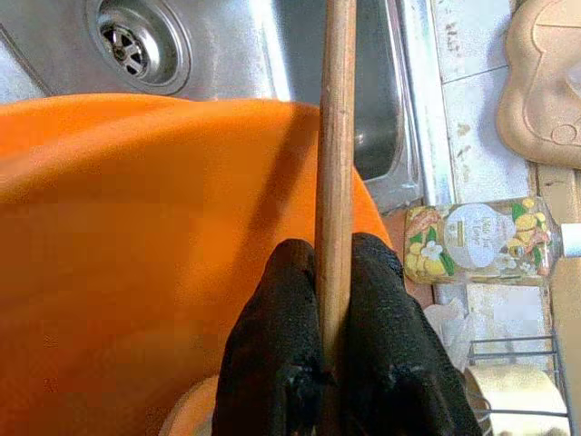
What's the distance from my viewpoint to the spot at [337, 164]? Reply in plain English. The camera is 79 mm from the spot at [337, 164].
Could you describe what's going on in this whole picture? A dark gripper is holding a long wooden stick above a large orange container beside a stainless steel sink. To the right, a clear bottle with a fruit-and-flower label and a white cap lies on a light tiled surface, with a tan plastic item above it and a wire rack below.
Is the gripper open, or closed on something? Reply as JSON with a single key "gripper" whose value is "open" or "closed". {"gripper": "closed"}
Taking depth into account, what's the distance between the spot at pixel [214, 66] and the drain at [136, 42]? Reply in plain English. 84 mm
